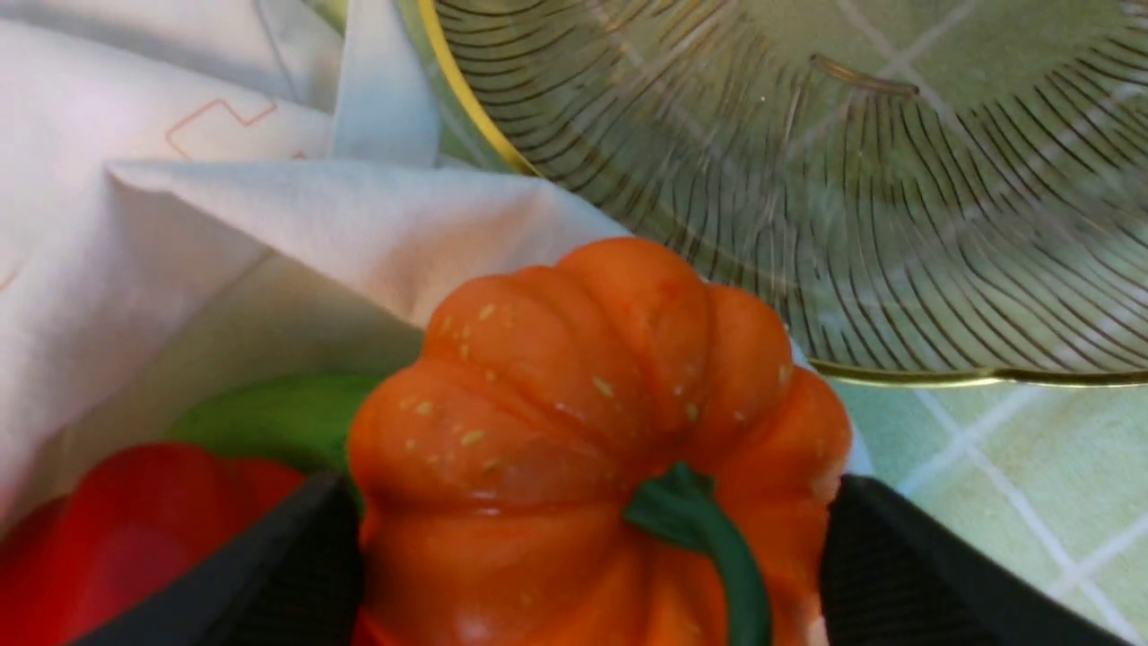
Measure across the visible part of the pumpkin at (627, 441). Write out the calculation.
Real size ≈ 7.4 cm
Edges: (349, 441), (849, 441)
Size in pixels = 849 − 349 = 500 px
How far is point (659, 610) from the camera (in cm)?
10.4
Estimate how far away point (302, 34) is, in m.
0.209
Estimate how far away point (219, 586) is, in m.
0.084
